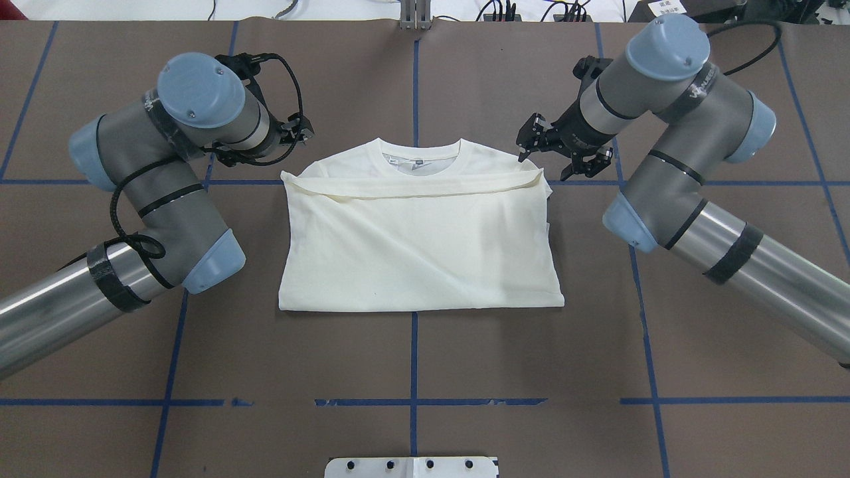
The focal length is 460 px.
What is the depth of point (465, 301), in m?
0.790
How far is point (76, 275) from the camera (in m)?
0.487
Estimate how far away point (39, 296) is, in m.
0.476
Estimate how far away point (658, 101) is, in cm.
54.5
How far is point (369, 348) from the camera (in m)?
0.789
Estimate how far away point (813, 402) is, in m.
0.766
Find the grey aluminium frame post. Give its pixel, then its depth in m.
(415, 14), 0.989 m
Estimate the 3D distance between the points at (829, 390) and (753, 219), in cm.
31.3
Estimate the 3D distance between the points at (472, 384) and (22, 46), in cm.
117.7
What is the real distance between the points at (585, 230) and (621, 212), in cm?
29.2
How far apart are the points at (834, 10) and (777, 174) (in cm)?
65.2
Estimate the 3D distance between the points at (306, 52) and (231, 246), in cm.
62.8
